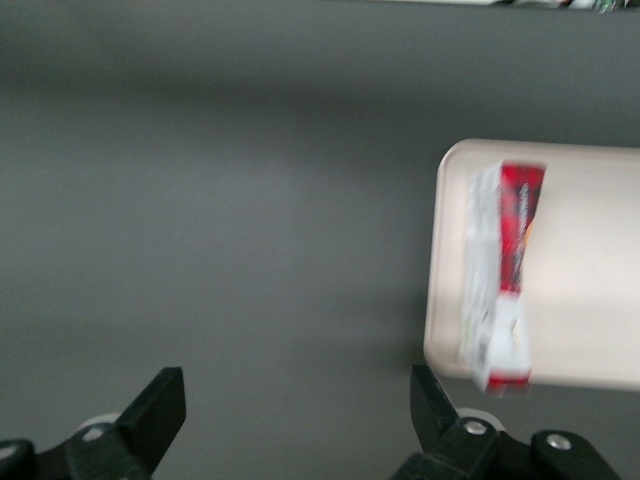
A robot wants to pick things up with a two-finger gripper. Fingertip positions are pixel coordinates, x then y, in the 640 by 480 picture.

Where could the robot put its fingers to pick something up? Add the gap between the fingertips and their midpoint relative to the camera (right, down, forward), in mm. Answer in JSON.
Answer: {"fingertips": [[464, 289], [533, 261]], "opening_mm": 76, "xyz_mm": [179, 31, 393]}

